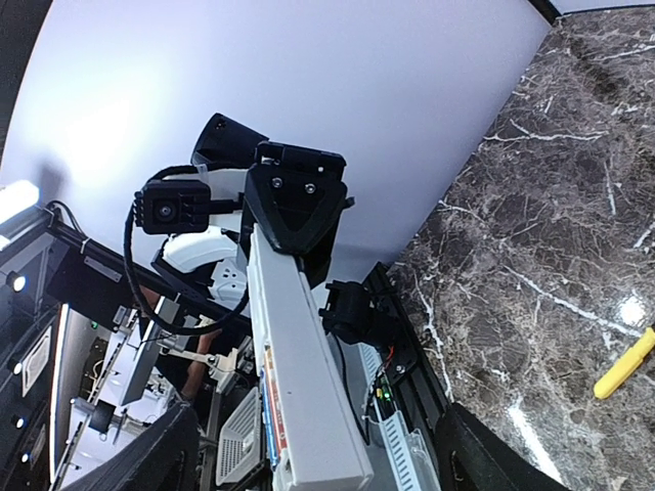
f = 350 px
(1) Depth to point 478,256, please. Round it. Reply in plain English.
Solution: Roughly 0.51 metres.
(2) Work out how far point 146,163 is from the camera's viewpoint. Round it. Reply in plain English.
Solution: Close to 0.64 metres.
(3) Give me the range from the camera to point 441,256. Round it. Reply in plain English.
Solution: The depth is 0.59 metres.
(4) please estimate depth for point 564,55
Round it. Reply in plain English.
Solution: I'd say 0.47 metres.
